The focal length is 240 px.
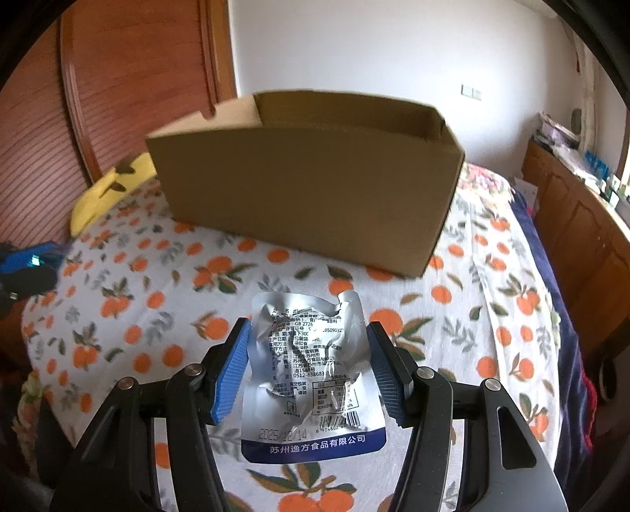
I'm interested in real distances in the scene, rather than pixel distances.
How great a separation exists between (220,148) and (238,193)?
4.7 centimetres

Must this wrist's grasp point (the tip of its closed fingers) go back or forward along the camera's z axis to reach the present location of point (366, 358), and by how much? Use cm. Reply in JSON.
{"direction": "back", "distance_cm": 2.5}

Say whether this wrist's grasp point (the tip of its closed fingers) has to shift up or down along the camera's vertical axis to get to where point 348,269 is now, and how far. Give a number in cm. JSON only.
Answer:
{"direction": "up", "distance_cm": 2.8}

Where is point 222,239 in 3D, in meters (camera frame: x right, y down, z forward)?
(-0.095, -0.023, 0.255)

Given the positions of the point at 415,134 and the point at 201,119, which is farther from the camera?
the point at 415,134

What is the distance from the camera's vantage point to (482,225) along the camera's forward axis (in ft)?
0.856

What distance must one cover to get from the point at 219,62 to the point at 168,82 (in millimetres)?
1169

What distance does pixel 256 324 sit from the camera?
11.1cm

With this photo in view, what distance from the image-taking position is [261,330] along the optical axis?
0.108 meters

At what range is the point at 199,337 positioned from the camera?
0.571 feet

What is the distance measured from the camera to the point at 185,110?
0.812 m

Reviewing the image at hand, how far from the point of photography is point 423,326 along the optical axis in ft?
0.569

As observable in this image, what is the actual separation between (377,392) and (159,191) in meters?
0.437

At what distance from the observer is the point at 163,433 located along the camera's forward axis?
0.115 metres

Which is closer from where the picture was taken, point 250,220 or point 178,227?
point 250,220

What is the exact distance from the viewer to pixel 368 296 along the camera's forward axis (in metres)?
0.197

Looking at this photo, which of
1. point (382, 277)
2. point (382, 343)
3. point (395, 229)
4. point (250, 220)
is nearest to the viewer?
point (382, 343)

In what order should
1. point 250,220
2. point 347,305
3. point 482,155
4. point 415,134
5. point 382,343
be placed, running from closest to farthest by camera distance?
point 382,343, point 347,305, point 250,220, point 415,134, point 482,155

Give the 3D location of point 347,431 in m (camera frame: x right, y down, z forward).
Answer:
(0.016, 0.071, 0.081)

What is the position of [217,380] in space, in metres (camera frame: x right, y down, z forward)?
(-0.031, 0.041, 0.071)

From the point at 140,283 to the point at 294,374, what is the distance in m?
0.212

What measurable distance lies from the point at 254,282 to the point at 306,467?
15.6 centimetres

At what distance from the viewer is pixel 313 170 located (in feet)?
0.546

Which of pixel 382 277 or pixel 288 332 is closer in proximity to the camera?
pixel 288 332

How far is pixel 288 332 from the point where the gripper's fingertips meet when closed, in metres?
0.027

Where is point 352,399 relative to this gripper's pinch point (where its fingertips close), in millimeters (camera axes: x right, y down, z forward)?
(18, 23, -38)

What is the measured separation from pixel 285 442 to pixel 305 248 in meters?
0.177
